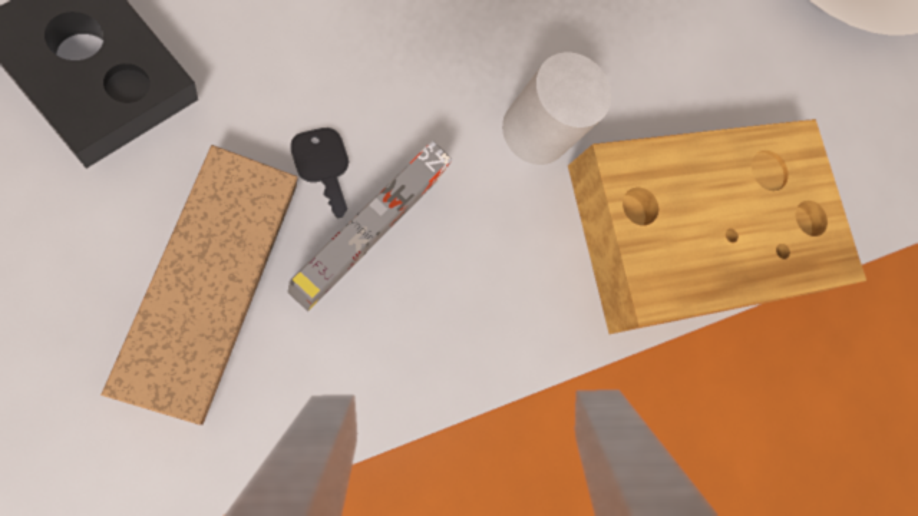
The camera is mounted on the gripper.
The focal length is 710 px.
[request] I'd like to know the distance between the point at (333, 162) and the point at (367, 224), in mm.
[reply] 49
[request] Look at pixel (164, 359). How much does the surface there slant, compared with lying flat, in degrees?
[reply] 0
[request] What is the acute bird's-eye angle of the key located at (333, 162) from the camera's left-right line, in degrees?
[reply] 70
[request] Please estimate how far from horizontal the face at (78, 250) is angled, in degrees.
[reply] 0
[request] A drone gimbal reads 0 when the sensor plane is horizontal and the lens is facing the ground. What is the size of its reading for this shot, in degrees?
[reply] 20
